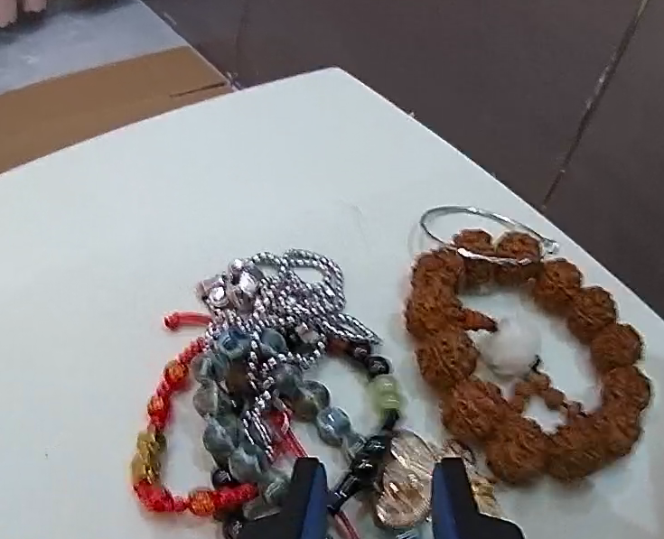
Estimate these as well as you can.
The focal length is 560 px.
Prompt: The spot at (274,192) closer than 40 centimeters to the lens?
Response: yes

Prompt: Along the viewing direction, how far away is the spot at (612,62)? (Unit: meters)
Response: 0.493 meters

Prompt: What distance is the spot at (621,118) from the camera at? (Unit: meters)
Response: 0.505 meters

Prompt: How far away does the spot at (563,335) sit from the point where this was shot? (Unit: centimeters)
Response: 18.8 centimeters

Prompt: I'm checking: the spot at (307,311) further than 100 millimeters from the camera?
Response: yes

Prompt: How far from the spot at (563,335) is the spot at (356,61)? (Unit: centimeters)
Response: 71.6 centimeters

